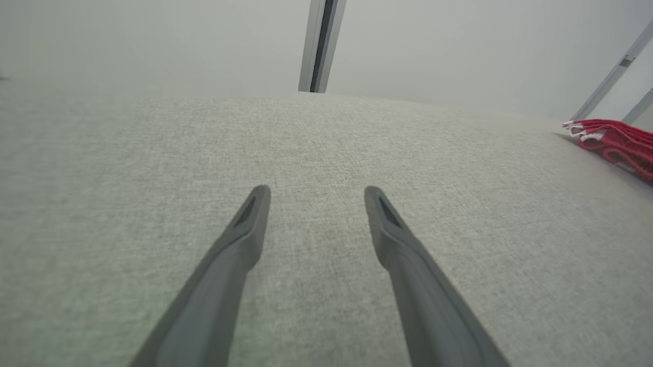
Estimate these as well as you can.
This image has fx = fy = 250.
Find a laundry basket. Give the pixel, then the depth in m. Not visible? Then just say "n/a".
n/a
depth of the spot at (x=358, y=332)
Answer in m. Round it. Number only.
0.09
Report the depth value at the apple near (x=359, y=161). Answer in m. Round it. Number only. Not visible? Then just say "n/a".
n/a
